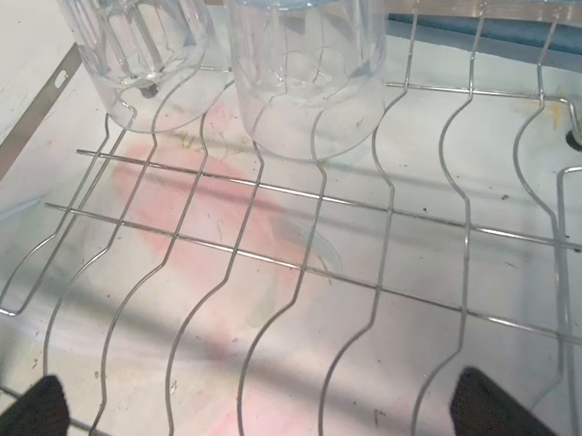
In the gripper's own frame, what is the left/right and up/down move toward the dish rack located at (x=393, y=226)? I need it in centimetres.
right: 8.7 centimetres; down: 5.1 centimetres
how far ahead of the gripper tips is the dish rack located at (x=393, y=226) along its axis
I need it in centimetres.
about 13.6 centimetres
